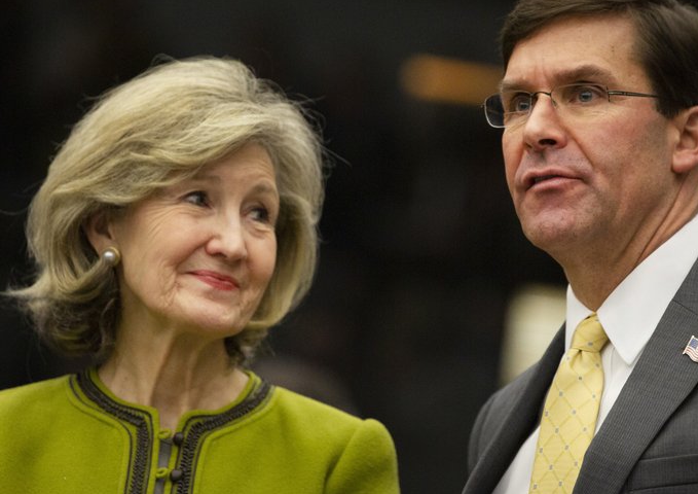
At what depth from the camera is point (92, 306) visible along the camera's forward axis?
7391mm

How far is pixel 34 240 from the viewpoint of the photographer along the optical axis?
24.8 feet

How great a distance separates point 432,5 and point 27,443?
23.4 feet

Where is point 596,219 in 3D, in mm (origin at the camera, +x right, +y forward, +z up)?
(621, 6630, 68)

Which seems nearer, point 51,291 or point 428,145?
point 51,291

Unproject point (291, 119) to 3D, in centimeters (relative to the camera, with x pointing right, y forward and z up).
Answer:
(-16, 757, 36)

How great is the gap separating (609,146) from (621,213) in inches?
6.7

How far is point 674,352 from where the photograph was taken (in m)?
6.15

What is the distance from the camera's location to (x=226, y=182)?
7.08 m

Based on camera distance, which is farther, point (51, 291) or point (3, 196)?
point (3, 196)

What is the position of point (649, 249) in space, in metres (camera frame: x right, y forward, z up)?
(0.76, 6.72, -0.01)

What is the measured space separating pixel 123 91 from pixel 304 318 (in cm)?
597

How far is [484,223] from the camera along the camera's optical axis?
1375 centimetres

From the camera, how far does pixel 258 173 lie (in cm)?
722

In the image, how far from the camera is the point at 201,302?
22.6ft

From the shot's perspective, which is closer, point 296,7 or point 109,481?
point 109,481

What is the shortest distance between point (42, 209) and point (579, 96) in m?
1.58

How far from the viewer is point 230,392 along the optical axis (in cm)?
720

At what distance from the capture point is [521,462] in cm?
691

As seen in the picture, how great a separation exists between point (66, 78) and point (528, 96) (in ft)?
19.0

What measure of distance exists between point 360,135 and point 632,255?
668 cm
